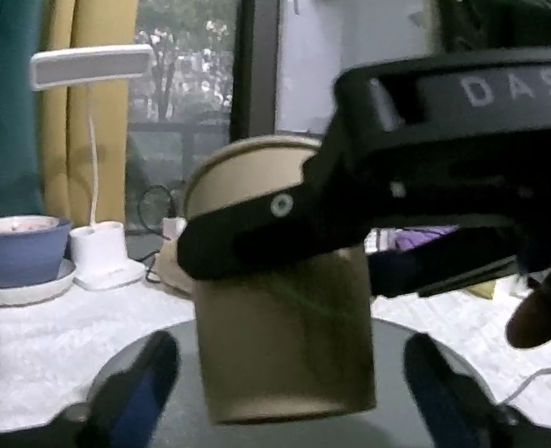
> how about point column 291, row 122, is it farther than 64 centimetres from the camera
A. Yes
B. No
A. Yes
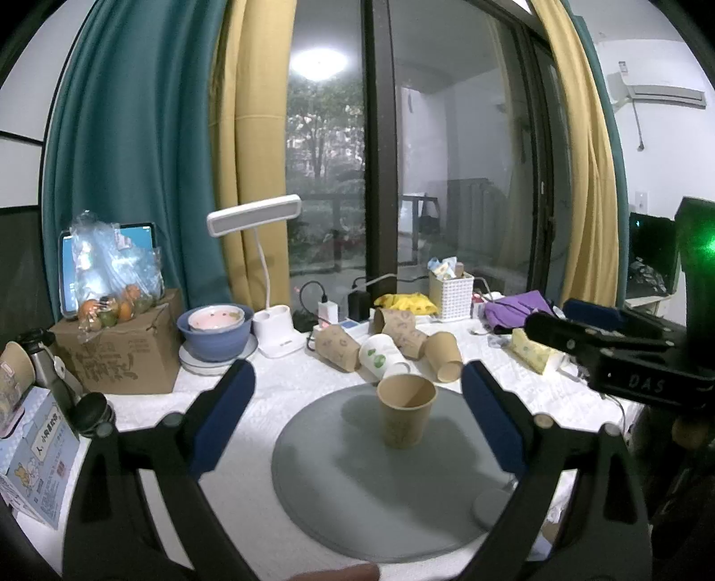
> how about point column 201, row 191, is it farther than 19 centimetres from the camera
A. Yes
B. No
A. Yes
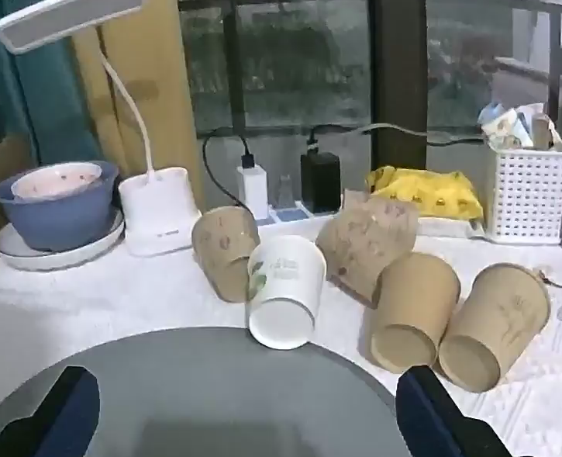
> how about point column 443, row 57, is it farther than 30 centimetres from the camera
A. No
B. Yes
B. Yes
